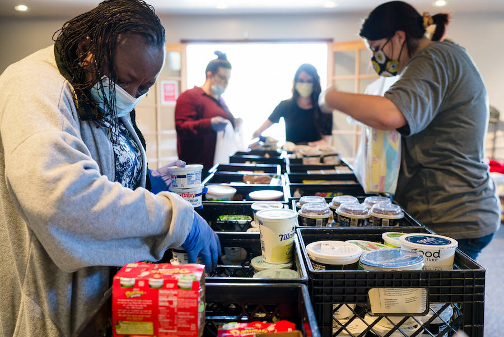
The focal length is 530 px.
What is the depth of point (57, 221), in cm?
98.2
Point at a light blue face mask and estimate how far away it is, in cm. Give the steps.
Pixel: (120, 97)
Opposite edges: (92, 87), (135, 106)
Size in the image = sqrt((135 - 92)^2 + (106 - 87)^2) = 47 px
Physical size: about 10.7 cm
Depth = focal length * physical size / size in the image = 530 * 10.7 / 47 = 120.7 cm
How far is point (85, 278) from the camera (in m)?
1.11
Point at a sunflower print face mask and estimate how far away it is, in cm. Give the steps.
Pixel: (386, 63)
Opposite edges: (386, 77), (387, 40)
Size in the image = sqrt((387 - 386)^2 + (77 - 40)^2) = 37 px
Physical size: about 13.3 cm
Depth = focal length * physical size / size in the image = 530 * 13.3 / 37 = 190.5 cm
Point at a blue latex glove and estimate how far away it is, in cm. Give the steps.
Pixel: (202, 244)
Opposite edges: (194, 212), (210, 271)
Size in the image = sqrt((210 - 194)^2 + (271 - 212)^2) = 61 px
Physical size: about 14.3 cm
Depth = focal length * physical size / size in the image = 530 * 14.3 / 61 = 124.2 cm
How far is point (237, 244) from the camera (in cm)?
137.3
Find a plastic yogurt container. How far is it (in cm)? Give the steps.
Pixel: (432, 249)
Opposite edges: (400, 236), (453, 258)
Size in the image = sqrt((453 - 400)^2 + (258 - 236)^2) = 57 px
Physical size: about 13.0 cm
Depth = focal length * physical size / size in the image = 530 * 13.0 / 57 = 120.9 cm
